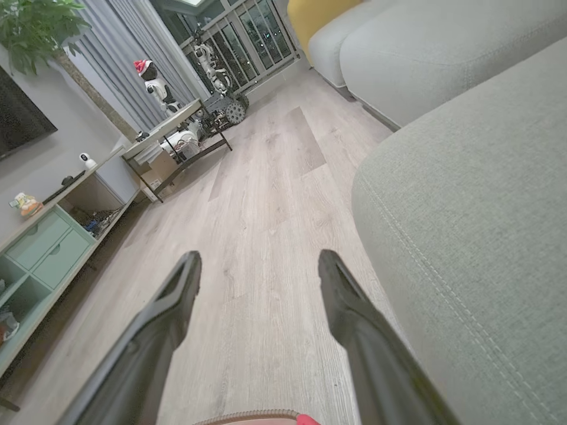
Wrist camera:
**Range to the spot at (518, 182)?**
I'd say 28.8 centimeters.

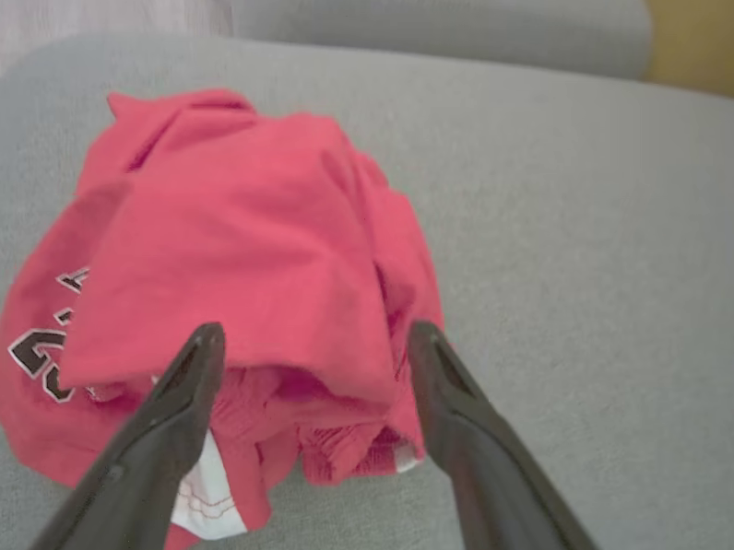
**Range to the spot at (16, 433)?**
I'd say 19.3 centimeters.

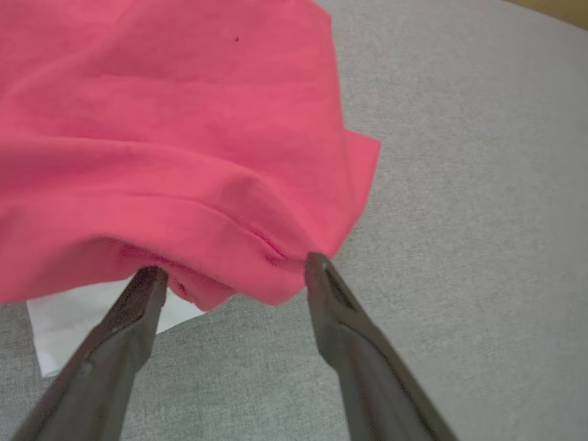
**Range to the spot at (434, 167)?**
I'd say 35.9 centimeters.

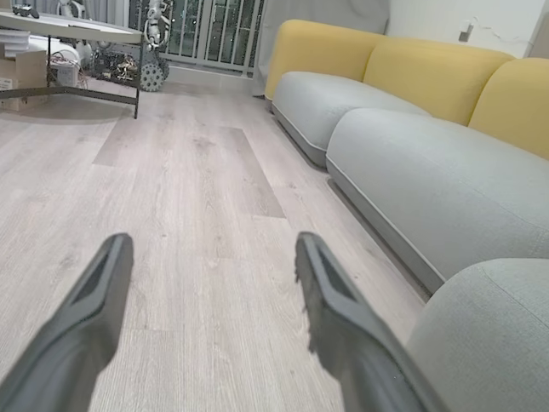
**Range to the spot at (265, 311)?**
I'd say 97.5 centimeters.

